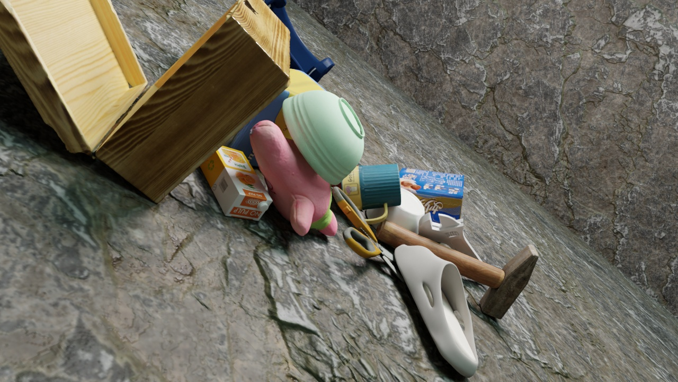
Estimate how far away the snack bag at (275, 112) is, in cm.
82.8
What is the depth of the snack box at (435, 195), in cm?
111.5
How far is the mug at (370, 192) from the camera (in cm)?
89.7
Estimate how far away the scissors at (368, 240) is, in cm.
81.4
